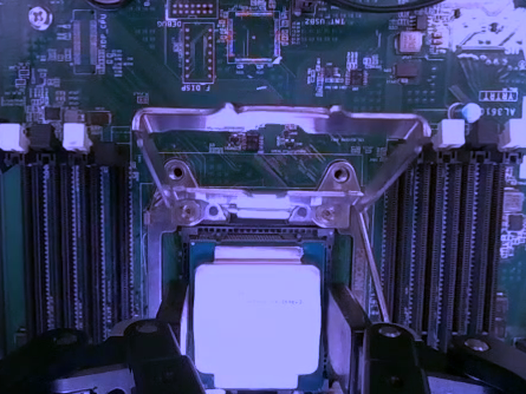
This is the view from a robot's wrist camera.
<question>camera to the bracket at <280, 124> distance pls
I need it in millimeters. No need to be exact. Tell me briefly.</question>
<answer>About 158 millimetres.</answer>
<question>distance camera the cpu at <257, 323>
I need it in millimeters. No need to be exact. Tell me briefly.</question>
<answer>The camera is 157 millimetres from the cpu at <257, 323>.</answer>
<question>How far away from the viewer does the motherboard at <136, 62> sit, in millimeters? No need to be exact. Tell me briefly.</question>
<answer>Estimated at 153 millimetres.</answer>
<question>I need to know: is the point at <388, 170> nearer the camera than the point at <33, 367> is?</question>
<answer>No.</answer>
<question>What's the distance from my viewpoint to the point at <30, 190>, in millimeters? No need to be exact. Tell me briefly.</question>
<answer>Approximately 153 millimetres.</answer>
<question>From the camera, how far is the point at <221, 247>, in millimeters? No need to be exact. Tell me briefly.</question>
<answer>Around 158 millimetres.</answer>
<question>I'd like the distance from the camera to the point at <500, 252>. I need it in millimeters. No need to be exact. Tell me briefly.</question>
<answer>170 millimetres from the camera.</answer>
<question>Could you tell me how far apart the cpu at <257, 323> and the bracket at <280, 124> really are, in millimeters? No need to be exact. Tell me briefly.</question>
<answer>About 67 millimetres, straight-line.</answer>
